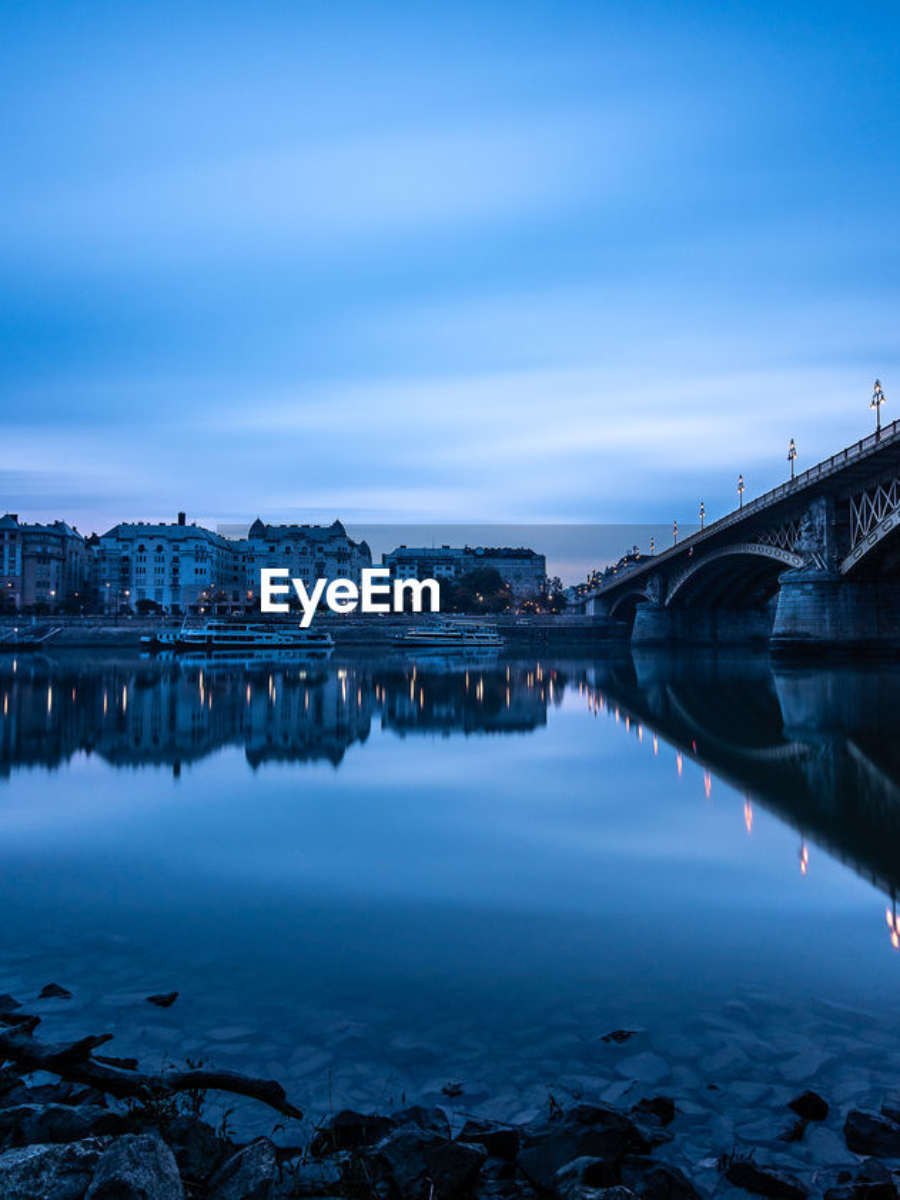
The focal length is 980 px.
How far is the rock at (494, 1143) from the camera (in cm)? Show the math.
Edges: (460, 1130), (520, 1146)
True size ≈ 32.2 cm
Size in pixels = √((520 − 460)² + (1146 − 1130)²) = 62 px
Depth = focal length × true size ÷ size in pixels = 980 × 32.2 ÷ 62 = 509.0 cm
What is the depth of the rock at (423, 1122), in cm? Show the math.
Edges: (388, 1116), (450, 1127)
True size ≈ 34.2 cm
Size in pixels = √((450 − 388)² + (1127 − 1116)²) = 63 px
Depth = focal length × true size ÷ size in pixels = 980 × 34.2 ÷ 63 = 532.0 cm
